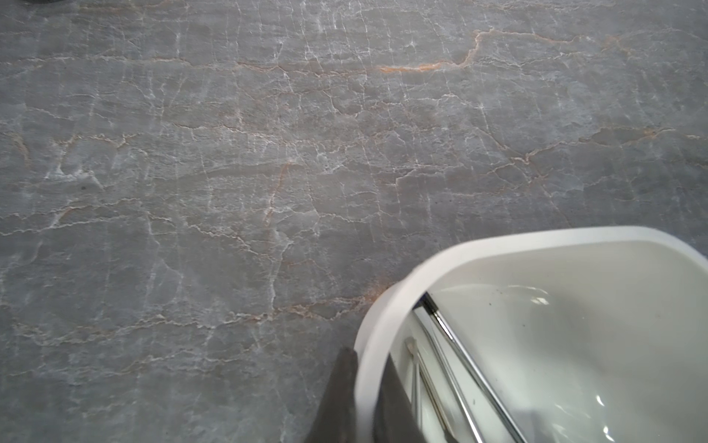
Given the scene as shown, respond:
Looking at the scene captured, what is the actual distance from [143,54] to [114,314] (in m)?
0.18

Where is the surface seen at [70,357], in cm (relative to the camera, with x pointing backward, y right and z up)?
(-13.1, -15.2, -6.9)

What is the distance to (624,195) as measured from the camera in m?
0.19

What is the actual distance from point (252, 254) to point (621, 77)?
0.35 m

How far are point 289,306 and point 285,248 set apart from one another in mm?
33

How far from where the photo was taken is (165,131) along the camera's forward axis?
0.566ft

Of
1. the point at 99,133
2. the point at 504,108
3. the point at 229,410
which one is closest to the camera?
the point at 229,410

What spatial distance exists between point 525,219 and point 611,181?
3.39 inches

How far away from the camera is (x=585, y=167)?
0.645 ft

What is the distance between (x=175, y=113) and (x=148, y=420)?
176 millimetres

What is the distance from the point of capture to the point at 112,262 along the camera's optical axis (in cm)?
14.6

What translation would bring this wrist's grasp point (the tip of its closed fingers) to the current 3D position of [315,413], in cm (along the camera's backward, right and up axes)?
(-3.9, -2.2, -4.8)

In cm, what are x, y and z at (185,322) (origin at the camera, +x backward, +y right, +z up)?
(-14.1, -9.7, -5.6)

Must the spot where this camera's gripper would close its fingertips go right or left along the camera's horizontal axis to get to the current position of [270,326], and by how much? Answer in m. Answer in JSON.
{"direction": "left", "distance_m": 0.049}

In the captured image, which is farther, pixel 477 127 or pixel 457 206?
pixel 477 127

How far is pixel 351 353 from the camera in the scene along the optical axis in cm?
8.9

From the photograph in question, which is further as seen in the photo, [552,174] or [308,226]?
[552,174]

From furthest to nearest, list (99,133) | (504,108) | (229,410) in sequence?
(504,108)
(99,133)
(229,410)

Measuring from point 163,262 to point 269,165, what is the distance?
0.275 feet

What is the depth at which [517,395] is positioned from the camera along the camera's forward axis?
0.14 meters

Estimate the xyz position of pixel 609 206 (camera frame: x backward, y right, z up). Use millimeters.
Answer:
(-189, 194, 8)

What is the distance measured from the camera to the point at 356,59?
20.5cm

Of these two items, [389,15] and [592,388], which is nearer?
[592,388]

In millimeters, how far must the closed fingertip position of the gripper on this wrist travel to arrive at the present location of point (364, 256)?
71

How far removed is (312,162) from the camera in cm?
17.6

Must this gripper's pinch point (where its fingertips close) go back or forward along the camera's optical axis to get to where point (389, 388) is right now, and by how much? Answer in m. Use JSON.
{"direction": "back", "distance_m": 0.026}

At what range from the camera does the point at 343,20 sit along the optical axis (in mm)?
216
